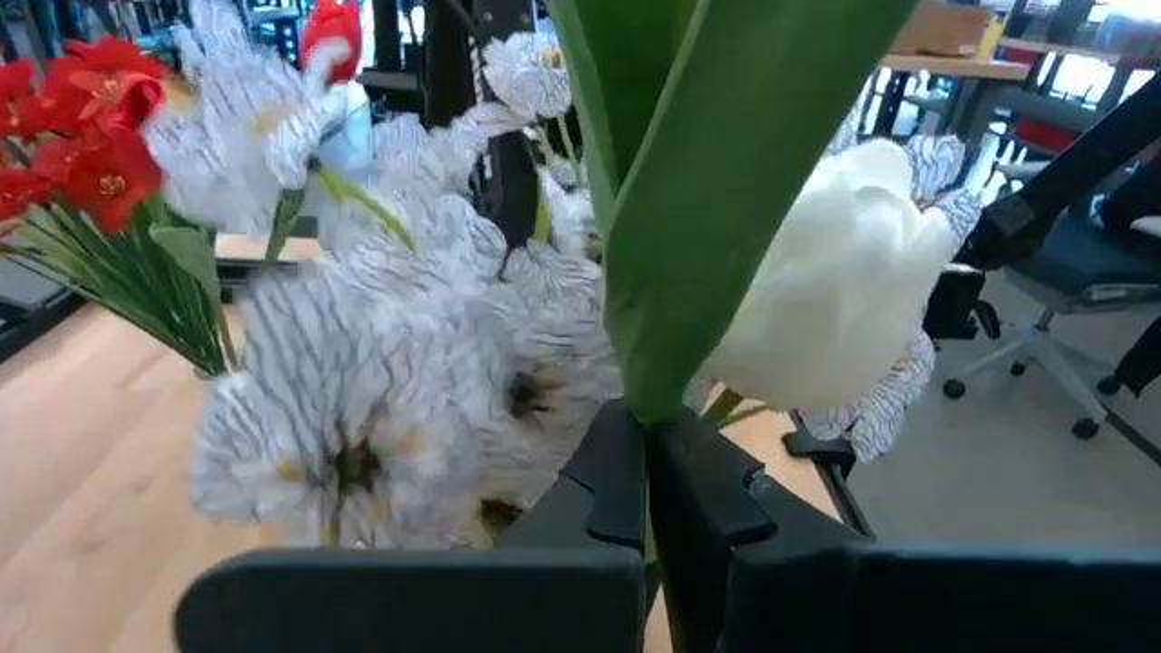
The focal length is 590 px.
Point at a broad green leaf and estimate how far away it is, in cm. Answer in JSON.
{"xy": [748, 116], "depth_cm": 7.3}
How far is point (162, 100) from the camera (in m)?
0.20
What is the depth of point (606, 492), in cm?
7.0
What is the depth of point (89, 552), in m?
0.38
